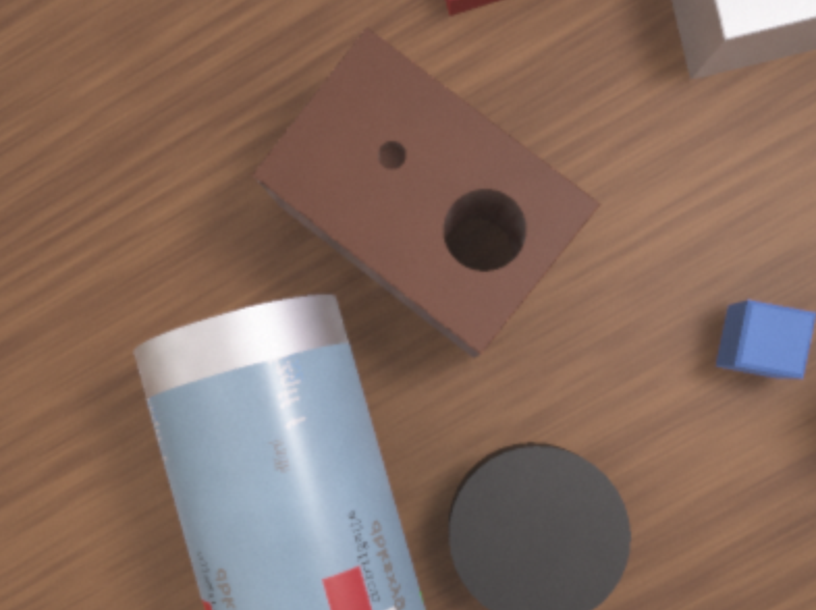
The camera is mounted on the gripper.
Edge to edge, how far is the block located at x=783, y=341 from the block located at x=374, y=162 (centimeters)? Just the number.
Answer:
5.5
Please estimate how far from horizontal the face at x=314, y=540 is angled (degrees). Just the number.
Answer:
20
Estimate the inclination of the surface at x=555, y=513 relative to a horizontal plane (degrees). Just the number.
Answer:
0
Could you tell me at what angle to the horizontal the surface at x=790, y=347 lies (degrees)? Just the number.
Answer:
0
